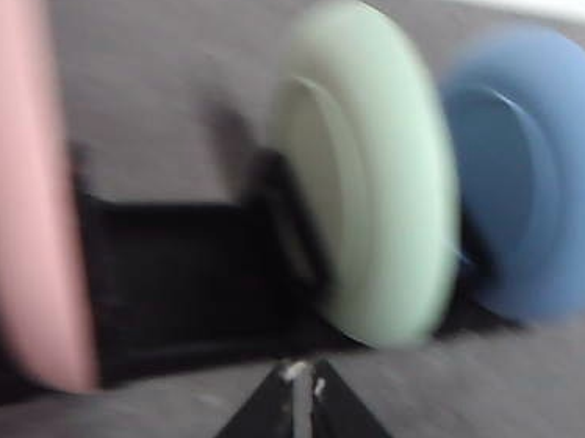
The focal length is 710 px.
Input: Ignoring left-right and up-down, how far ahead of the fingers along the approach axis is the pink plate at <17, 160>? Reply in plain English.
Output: Something like 0.116 m.
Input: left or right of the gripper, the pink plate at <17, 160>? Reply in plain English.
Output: left
